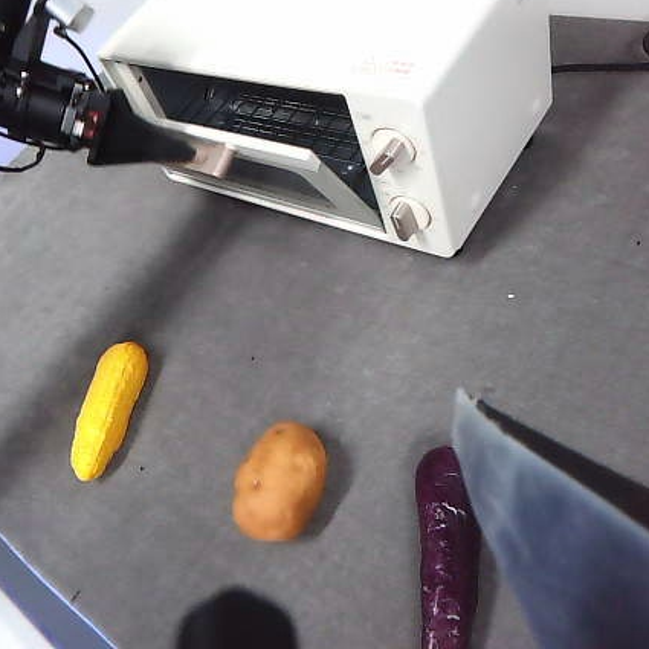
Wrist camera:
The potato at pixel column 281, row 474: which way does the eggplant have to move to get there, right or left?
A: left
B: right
A: left
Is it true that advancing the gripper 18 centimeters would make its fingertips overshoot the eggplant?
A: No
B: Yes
A: No
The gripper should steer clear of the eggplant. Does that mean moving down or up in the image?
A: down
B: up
B: up
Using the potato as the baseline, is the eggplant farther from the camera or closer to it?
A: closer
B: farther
B: farther
